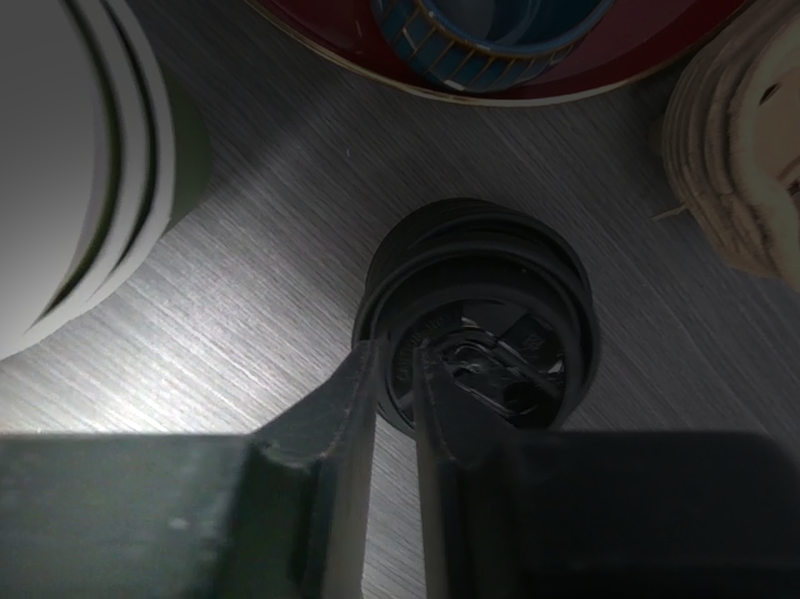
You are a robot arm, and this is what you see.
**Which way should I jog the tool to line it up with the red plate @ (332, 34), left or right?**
Left

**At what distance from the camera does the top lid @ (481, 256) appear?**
About 16.1 cm

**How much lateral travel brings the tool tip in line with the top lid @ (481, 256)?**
Right by 2.9 cm

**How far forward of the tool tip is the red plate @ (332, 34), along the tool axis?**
About 12.2 cm

